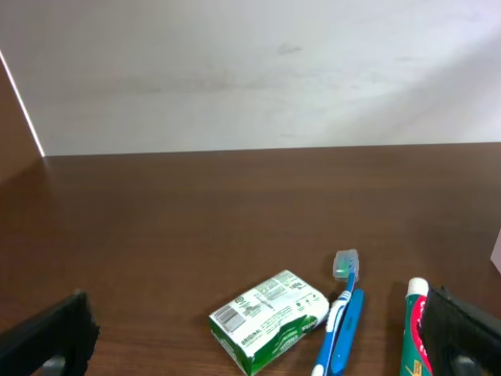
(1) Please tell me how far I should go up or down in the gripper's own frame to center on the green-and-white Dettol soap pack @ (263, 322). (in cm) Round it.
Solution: It's 13 cm down.
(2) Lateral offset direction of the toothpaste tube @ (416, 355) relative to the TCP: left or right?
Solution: The answer is right.
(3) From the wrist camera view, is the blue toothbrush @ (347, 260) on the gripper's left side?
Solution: no
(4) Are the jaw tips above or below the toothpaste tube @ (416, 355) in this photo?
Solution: The jaw tips appear above the toothpaste tube @ (416, 355) in the photo.
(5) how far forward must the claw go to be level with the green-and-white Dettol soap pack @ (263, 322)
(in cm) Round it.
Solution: Approx. 11 cm.
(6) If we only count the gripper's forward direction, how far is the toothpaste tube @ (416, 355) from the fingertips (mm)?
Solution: Roughly 92 mm ahead of the tips.
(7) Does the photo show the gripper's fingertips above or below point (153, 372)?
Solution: In the photo, the gripper's fingertips are above point (153, 372).
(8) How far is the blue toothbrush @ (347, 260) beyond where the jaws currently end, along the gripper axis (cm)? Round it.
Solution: Roughly 20 cm.
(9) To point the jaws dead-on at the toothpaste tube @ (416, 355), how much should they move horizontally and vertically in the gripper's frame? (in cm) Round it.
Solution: It's 11 cm right and 14 cm down.
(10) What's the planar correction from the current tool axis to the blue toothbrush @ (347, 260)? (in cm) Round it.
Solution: Shift 8 cm right and 14 cm down.
